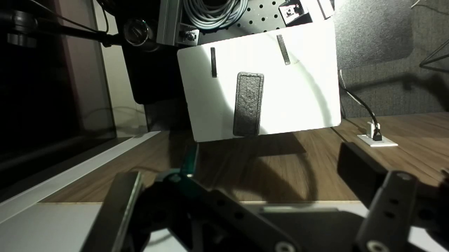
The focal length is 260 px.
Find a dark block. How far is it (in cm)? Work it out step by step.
Pixel: (248, 105)
Edges: (245, 136), (251, 72)
Span in the image = √((251 - 245)² + (136 - 72)²) = 64 px
Physical span ≈ 12.5 cm
Distance from the camera = focal length · physical span / span in the image = 260 · 12.5 / 64 = 50.8 cm
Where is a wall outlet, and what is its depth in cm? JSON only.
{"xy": [387, 142], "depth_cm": 92.4}
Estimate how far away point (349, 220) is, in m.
0.09
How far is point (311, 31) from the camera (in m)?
0.48
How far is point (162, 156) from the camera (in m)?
1.04
